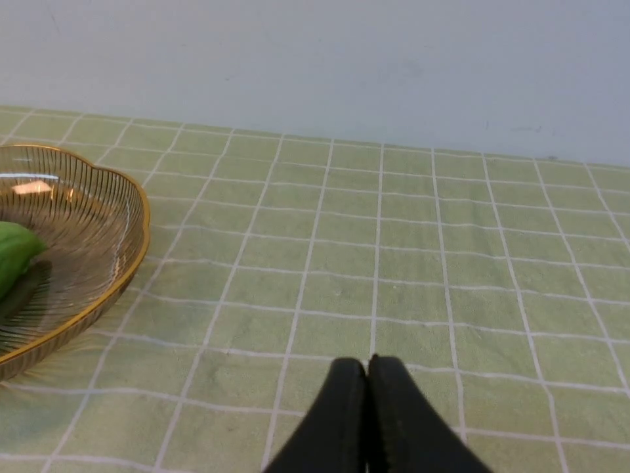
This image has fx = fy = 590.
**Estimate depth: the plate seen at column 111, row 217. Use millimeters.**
414 millimeters.

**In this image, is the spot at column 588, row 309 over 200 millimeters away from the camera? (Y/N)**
Y.

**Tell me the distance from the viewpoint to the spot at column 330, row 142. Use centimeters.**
58.6 centimeters.

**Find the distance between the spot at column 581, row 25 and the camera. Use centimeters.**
50.1 centimeters.

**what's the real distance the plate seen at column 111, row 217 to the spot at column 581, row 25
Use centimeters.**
40.9 centimeters.

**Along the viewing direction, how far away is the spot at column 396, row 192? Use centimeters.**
51.1 centimeters.

